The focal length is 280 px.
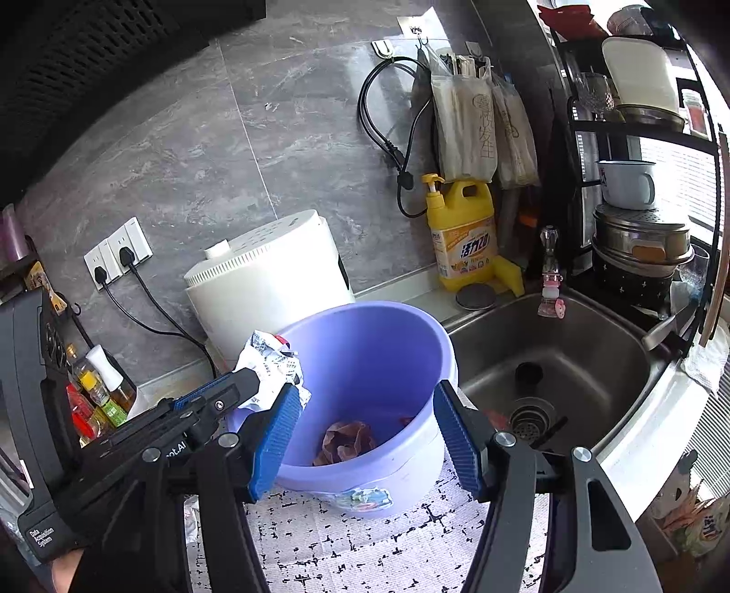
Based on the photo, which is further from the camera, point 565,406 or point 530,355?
point 530,355

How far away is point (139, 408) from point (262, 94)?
0.72 meters

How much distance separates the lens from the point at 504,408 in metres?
0.47

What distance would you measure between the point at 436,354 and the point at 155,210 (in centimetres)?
53.4

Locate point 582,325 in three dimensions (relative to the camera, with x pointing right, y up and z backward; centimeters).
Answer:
(42.0, -2.3, -41.9)

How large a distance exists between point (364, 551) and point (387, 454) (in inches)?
6.99

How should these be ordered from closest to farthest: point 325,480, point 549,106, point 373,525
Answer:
point 325,480
point 373,525
point 549,106

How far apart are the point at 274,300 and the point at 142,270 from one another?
0.38m

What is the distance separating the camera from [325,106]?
0.41 metres

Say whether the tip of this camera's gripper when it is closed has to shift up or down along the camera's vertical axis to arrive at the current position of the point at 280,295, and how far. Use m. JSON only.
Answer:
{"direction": "up", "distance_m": 0.055}

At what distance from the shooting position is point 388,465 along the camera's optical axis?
14.4 cm

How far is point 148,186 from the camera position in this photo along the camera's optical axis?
1.206 feet

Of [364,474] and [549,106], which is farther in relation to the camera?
[549,106]

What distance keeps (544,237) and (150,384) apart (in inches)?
36.02

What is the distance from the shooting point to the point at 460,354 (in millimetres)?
505

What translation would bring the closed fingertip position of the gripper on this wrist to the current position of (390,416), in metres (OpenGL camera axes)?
(0.031, -0.095, -0.210)

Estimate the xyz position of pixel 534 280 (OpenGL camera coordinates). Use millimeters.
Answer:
(350, 66, -502)

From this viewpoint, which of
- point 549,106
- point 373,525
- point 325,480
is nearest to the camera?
point 325,480

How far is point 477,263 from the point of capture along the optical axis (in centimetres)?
53.1

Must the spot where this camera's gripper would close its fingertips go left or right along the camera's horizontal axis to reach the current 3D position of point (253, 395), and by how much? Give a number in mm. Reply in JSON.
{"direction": "left", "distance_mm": 70}

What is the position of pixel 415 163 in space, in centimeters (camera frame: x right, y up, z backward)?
(10.0, 29.1, -48.6)

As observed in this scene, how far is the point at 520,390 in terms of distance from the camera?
48.1cm

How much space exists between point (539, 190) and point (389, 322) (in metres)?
0.48

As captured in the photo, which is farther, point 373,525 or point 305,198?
point 305,198

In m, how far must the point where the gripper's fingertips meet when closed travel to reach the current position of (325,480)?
0.06

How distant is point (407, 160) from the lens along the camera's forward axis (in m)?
0.47

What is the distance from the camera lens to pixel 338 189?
0.48m
